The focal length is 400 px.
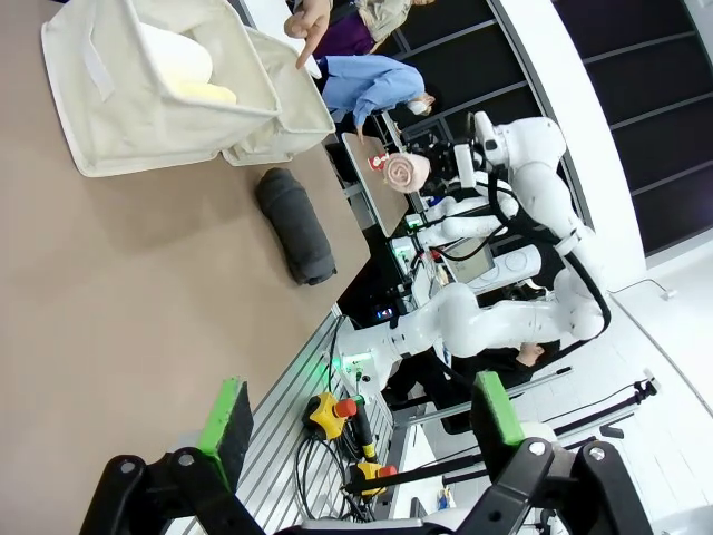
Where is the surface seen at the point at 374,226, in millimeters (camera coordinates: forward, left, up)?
(2106, -99, 247)

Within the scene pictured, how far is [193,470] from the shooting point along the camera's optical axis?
0.311ft

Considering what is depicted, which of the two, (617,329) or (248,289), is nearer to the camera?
(248,289)

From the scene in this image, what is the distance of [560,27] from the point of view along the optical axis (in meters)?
3.154

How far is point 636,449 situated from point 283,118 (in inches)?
98.63

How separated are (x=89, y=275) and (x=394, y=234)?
204.7 centimetres

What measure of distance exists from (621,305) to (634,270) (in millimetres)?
674

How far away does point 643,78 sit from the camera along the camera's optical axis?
3064 mm

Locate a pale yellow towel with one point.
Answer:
(206, 91)

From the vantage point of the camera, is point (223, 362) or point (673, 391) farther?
point (673, 391)

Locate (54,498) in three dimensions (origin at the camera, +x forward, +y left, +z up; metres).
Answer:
(0.204, 0.224, -0.167)

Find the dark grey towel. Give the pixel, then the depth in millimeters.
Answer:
[295, 223], 664 millimeters

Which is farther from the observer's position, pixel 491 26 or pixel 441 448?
pixel 491 26

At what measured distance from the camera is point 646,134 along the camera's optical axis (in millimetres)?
3247

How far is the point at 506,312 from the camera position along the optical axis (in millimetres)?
926

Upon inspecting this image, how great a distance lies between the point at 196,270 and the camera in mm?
470

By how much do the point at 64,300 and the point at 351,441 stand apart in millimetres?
781

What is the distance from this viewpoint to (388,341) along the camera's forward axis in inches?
41.05

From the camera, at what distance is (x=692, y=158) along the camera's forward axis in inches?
124.02
